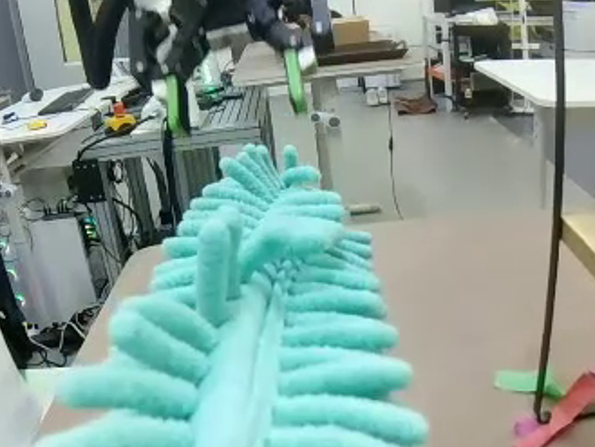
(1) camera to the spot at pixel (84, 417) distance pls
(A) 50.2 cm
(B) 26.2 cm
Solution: A
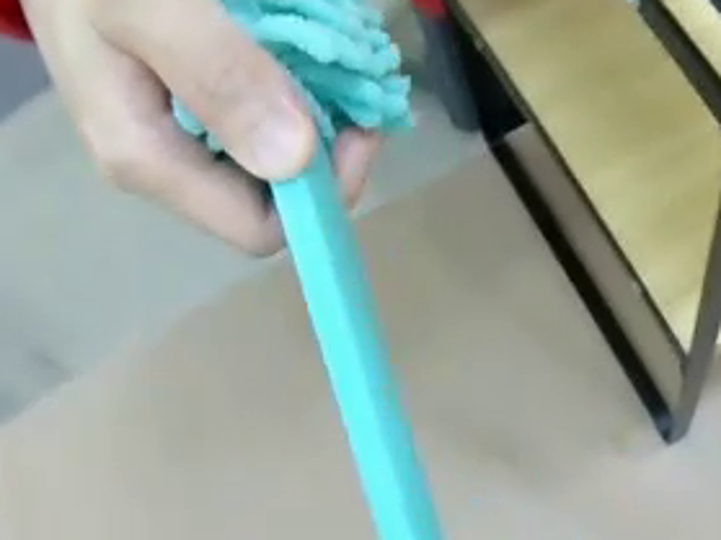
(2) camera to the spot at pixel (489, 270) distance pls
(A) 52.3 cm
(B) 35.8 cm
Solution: A
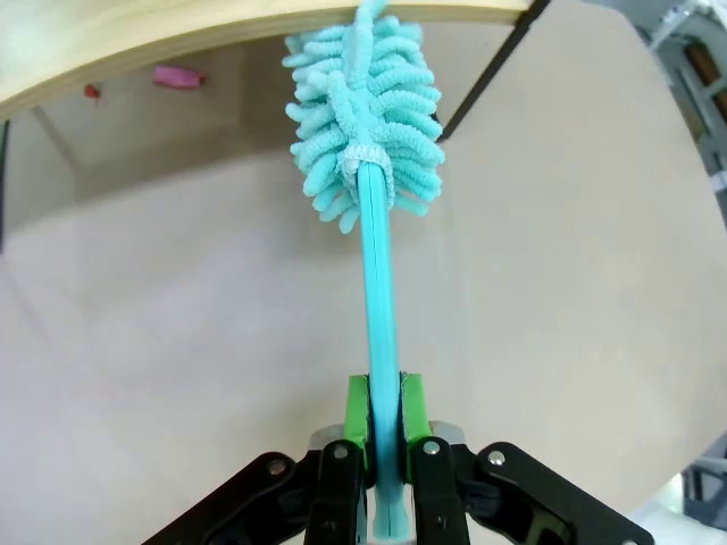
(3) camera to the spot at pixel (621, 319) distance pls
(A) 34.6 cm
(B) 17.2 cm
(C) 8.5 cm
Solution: A
